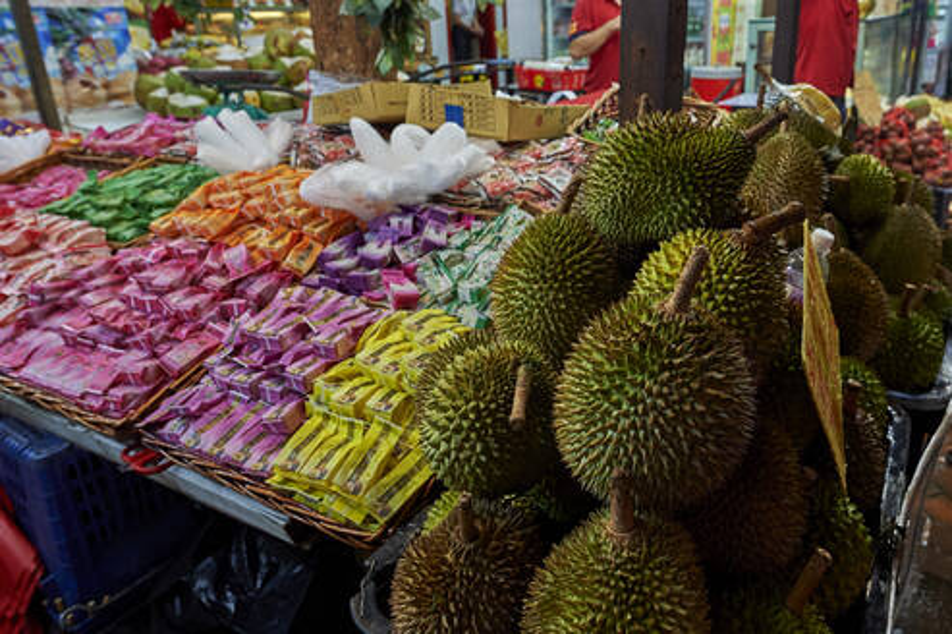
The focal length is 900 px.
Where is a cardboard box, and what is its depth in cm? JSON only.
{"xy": [487, 115], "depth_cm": 218.6}
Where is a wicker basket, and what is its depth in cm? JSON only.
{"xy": [290, 503], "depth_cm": 133.5}
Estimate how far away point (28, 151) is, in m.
2.719
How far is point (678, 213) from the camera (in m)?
1.032
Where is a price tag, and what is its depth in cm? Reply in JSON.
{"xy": [823, 354], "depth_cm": 94.7}
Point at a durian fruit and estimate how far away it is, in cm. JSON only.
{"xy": [657, 399], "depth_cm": 87.2}
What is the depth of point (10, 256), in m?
2.053
